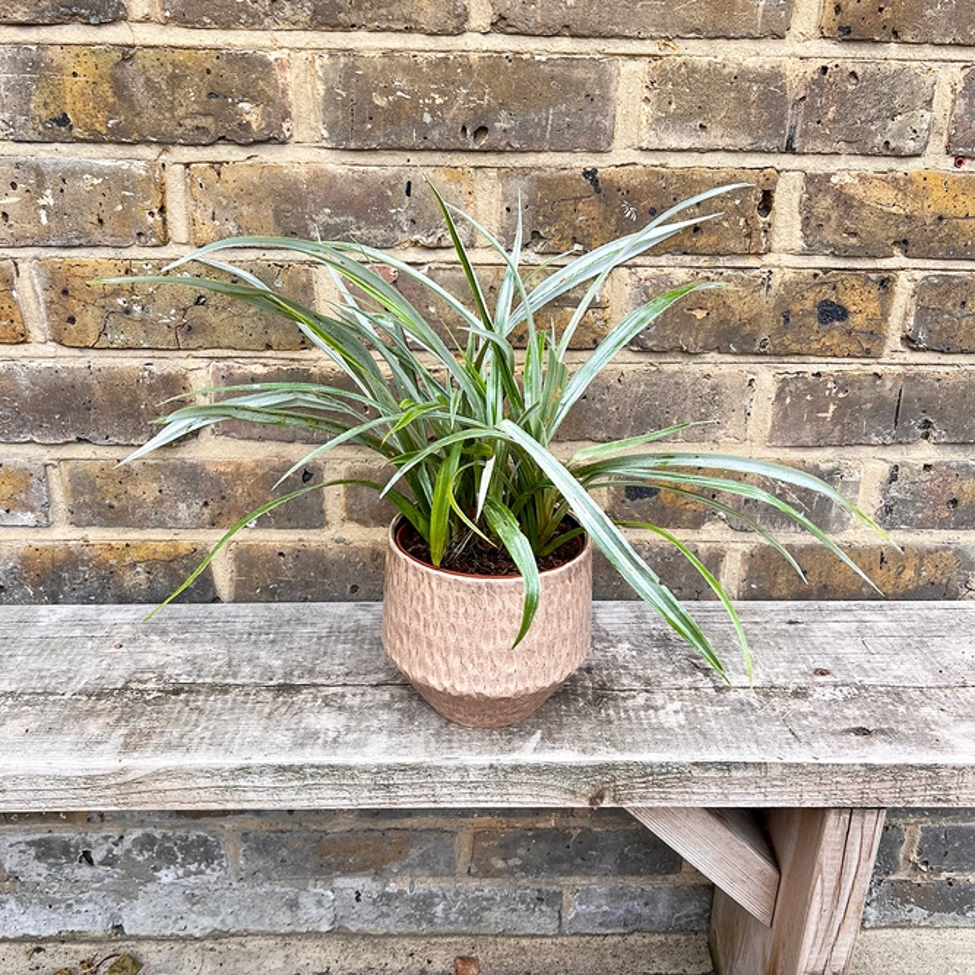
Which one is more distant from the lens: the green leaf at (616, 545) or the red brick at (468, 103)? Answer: The red brick.
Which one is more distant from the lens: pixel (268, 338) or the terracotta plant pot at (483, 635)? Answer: Pixel (268, 338).
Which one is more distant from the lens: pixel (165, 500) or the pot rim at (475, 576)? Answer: Pixel (165, 500).
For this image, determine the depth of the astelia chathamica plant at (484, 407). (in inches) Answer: 34.5 inches.
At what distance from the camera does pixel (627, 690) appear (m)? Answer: 0.968 meters.
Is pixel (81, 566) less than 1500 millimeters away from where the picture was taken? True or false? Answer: True.
